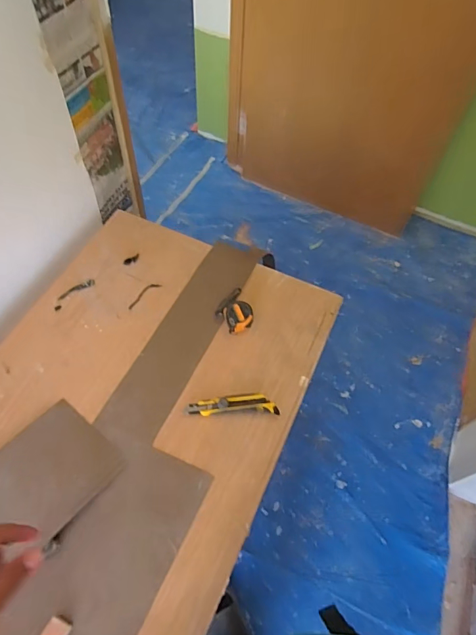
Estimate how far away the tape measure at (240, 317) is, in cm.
91.0
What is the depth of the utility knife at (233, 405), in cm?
82.2
